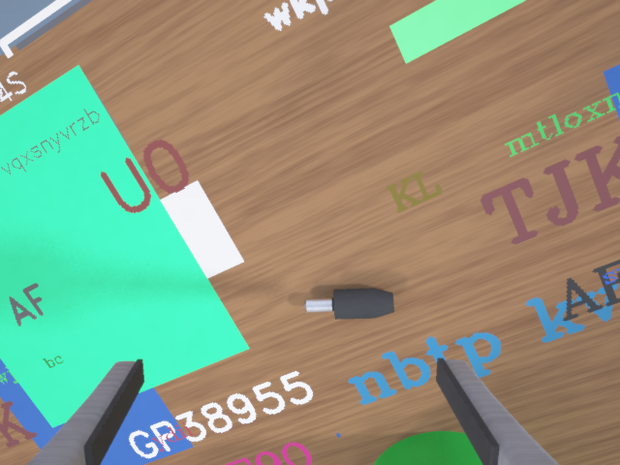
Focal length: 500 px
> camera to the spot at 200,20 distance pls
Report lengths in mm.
161
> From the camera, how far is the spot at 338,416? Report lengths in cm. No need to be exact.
21
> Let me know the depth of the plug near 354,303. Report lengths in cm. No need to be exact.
18
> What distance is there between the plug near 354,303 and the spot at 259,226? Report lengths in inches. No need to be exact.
2
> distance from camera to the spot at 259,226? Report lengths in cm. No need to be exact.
18
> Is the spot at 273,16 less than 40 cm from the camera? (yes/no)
Yes
